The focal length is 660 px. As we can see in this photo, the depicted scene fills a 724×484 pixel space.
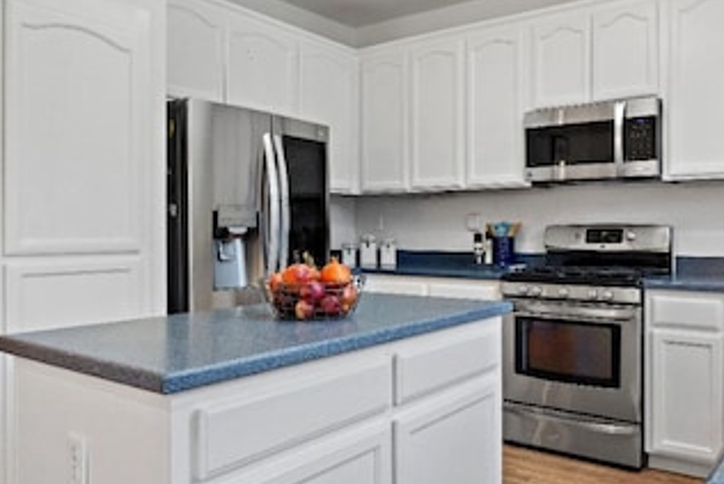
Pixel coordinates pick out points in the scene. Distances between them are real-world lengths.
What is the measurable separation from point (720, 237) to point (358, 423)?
101 inches

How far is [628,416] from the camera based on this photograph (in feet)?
9.68

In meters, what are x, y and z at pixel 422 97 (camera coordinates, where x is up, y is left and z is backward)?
(0.90, -0.40, -4.17)

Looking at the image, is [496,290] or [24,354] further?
[496,290]

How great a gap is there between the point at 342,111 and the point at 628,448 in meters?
2.71

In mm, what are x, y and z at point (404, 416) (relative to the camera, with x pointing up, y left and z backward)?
(-452, -118, -1707)

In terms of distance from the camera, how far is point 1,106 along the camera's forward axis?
2.60 m

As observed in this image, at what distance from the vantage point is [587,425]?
308cm

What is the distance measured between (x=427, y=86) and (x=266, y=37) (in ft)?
3.21

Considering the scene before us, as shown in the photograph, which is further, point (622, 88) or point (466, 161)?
point (466, 161)

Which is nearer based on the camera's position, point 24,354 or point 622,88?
point 24,354

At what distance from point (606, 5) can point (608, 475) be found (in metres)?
2.37

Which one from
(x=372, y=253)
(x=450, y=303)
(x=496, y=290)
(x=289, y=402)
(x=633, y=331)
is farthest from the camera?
(x=372, y=253)

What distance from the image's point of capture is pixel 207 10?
143 inches

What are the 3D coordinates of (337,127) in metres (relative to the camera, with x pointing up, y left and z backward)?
(0.74, 0.13, -4.38)

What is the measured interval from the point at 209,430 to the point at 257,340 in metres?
0.29

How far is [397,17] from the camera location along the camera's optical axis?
186 inches

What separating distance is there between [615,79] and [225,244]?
2125 mm

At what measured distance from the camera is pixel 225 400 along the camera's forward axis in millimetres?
1305

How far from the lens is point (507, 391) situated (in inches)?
133

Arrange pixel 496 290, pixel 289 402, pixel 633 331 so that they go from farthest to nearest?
pixel 496 290, pixel 633 331, pixel 289 402

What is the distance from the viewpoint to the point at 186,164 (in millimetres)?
3133

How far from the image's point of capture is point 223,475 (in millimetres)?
1304
